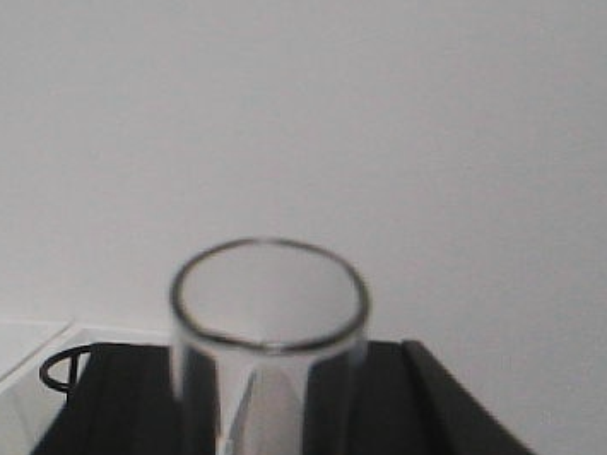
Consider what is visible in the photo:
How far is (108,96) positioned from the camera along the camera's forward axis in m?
0.646

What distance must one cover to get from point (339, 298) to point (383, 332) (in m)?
0.552

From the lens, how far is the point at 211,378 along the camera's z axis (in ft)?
0.313

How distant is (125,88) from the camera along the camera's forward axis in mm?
643

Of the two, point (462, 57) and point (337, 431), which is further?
point (462, 57)

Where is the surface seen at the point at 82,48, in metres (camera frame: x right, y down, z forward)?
(-0.171, -0.139, 0.642)

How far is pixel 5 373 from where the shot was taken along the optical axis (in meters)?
0.588

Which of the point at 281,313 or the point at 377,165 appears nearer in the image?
the point at 281,313

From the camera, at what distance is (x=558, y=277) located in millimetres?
620

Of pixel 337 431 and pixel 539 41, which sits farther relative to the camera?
pixel 539 41

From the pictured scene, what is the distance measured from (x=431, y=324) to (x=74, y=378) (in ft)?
0.859

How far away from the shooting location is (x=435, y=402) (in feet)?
0.325

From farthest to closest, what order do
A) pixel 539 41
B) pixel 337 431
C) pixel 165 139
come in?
pixel 165 139
pixel 539 41
pixel 337 431

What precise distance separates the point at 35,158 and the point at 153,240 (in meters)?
0.116

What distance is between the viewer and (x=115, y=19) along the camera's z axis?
0.634 m

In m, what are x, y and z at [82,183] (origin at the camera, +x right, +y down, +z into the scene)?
(-0.175, -0.034, 0.664)

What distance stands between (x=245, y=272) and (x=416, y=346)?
0.026 metres

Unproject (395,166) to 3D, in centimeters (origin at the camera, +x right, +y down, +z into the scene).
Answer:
(6.7, -4.5, 62.4)

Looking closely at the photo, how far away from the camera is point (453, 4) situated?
597mm

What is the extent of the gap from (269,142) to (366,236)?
101 mm

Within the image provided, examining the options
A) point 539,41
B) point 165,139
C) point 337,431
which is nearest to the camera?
point 337,431

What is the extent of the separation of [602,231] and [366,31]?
21.7 centimetres

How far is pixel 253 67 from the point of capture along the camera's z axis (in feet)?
2.052
